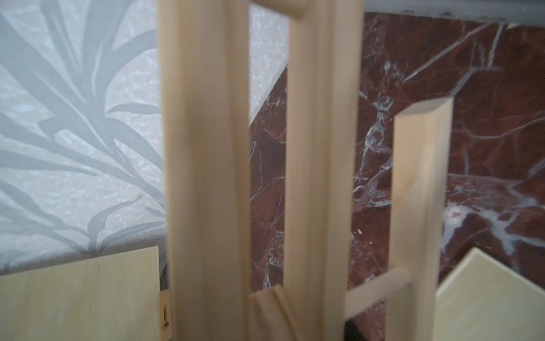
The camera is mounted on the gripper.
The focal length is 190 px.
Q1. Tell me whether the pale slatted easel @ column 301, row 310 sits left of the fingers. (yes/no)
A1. No

